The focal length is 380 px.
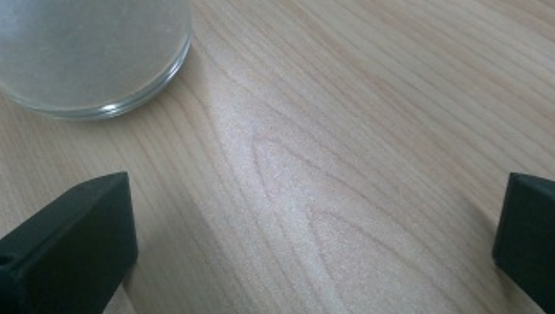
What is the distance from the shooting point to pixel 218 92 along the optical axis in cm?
13.8

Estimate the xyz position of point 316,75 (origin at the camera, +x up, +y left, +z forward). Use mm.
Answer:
(31, -15, 142)

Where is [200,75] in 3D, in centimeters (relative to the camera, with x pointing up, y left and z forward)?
(3.1, 2.9, 14.2)

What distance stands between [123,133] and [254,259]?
0.064 metres

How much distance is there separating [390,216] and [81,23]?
0.332 feet

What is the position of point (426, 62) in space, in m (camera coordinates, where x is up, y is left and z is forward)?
(0.036, -0.058, 0.145)

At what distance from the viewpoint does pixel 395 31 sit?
153 millimetres

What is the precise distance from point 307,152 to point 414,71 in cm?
5.5

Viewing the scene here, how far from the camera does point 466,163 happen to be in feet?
0.407

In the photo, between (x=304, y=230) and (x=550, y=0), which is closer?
(x=304, y=230)

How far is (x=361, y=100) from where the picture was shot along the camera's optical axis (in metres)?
0.136

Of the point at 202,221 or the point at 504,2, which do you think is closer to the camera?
the point at 202,221

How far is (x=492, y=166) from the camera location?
0.123m

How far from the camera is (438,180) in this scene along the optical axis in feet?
0.397

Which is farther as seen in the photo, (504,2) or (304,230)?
(504,2)

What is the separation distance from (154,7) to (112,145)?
48 millimetres

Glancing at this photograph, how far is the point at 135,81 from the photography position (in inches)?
4.72

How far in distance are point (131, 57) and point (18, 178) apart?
0.056m

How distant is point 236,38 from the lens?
150 millimetres

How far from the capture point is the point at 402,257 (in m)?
0.109

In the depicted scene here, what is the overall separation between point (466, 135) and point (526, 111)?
26 millimetres
